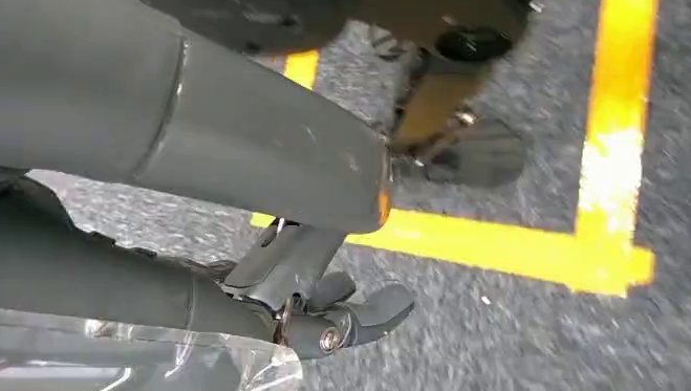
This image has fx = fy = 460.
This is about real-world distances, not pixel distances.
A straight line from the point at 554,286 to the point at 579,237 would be 81 millimeters long.
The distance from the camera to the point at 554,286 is 666 millimeters.
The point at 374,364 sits 733 millimeters from the camera.
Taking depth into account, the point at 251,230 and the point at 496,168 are 496 millimeters apart.
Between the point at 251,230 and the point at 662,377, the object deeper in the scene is the point at 251,230.
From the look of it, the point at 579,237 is 671 millimeters from the camera.
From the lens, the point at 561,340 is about 646 millimeters away.
